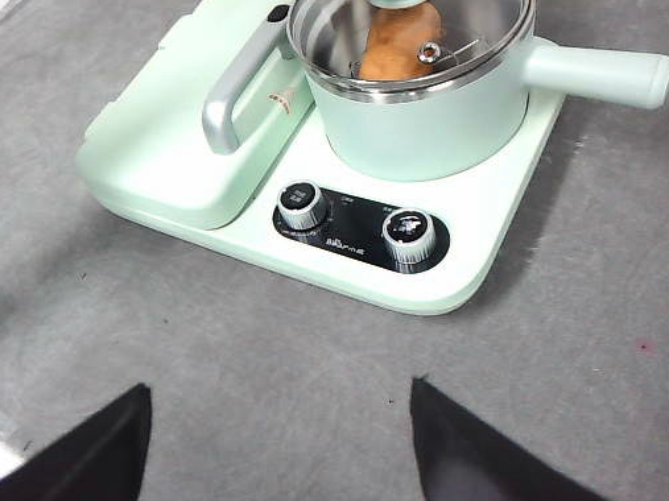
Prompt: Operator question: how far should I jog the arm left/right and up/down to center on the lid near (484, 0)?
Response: right: 14.4 cm and up: 9.0 cm

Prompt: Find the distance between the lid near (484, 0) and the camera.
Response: 41.6 cm

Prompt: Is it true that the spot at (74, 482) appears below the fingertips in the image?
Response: yes

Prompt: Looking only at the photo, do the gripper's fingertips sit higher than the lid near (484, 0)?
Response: no

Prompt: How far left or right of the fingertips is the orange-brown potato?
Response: right: 8.2 cm

